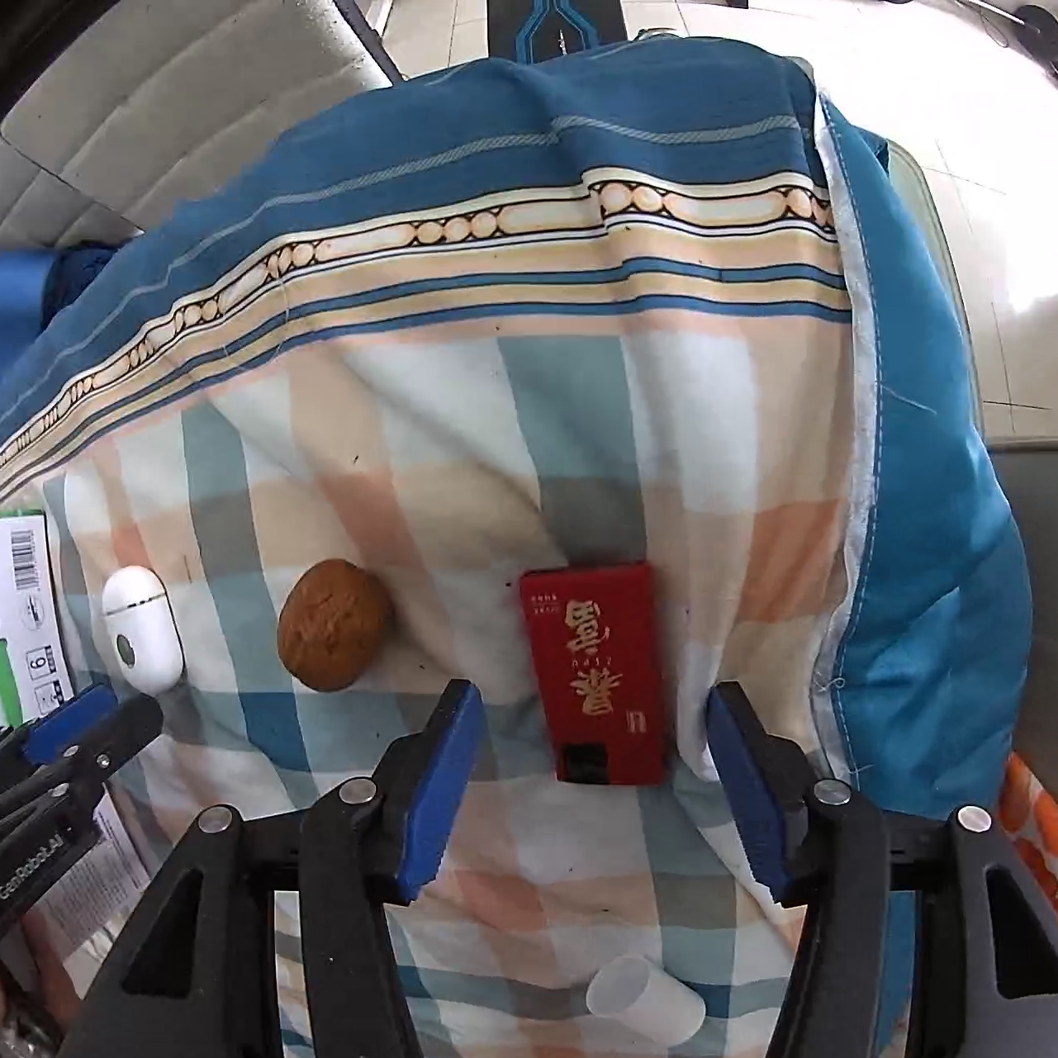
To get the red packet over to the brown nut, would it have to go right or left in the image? left
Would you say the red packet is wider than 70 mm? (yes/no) no
